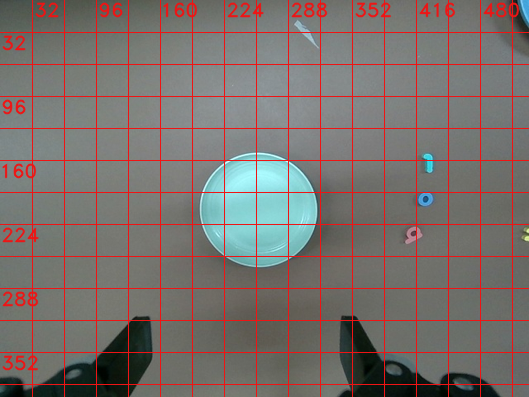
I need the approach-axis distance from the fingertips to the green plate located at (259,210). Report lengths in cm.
40.0
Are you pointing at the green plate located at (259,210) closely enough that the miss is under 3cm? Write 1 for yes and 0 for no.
1
